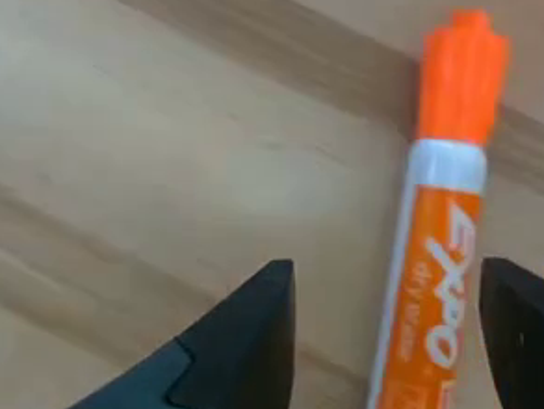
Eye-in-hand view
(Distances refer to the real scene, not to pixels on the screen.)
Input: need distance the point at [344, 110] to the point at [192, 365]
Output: 89 millimeters
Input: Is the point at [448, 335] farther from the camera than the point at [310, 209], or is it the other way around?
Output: The point at [310, 209]
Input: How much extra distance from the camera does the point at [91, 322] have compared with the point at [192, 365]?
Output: 89 millimeters
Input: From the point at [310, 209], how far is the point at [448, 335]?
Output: 44 millimeters
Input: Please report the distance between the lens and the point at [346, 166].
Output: 143 millimeters
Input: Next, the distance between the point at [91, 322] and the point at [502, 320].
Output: 104 millimeters
